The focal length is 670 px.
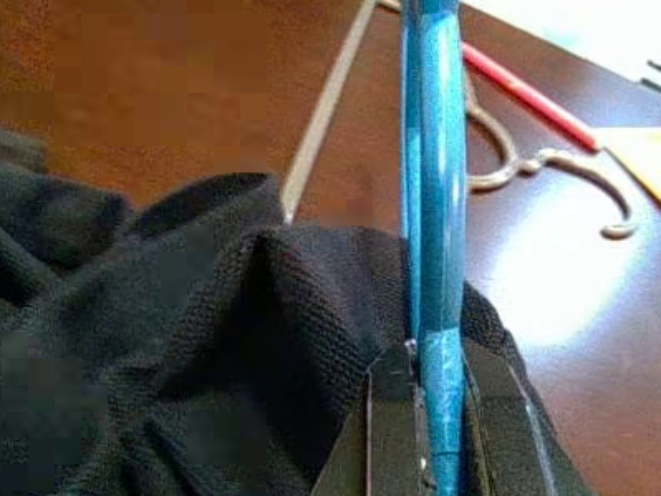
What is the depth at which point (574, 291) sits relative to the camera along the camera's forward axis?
0.329 meters

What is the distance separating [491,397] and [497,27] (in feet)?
1.601

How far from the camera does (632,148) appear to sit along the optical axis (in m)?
0.450

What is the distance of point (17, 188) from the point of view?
207 mm

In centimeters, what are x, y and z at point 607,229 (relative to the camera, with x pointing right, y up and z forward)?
(15.9, 1.1, 37.3)

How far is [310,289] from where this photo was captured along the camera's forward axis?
110mm

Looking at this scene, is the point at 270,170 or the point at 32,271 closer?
the point at 32,271

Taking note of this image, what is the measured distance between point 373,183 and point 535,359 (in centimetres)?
11.5

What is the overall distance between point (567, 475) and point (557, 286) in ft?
0.882

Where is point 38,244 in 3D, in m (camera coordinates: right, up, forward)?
(-0.088, 0.001, 0.207)

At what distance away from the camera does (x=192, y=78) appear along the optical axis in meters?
0.344

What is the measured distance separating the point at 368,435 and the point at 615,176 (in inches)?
15.49

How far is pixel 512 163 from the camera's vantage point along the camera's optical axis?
15.06 inches

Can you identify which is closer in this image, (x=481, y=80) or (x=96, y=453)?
(x=96, y=453)

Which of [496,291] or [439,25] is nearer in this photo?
[439,25]

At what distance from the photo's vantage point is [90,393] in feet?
0.396

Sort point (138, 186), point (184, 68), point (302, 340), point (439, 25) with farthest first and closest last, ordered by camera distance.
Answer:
point (184, 68)
point (138, 186)
point (302, 340)
point (439, 25)

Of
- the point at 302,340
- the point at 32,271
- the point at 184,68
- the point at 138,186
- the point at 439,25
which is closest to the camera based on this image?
the point at 439,25

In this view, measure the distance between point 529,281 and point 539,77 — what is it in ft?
0.718

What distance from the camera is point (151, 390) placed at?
126mm

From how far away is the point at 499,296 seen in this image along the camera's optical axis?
0.308 metres

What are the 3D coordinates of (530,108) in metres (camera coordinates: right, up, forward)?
(0.136, 0.094, 0.447)

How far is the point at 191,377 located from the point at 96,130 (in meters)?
0.200
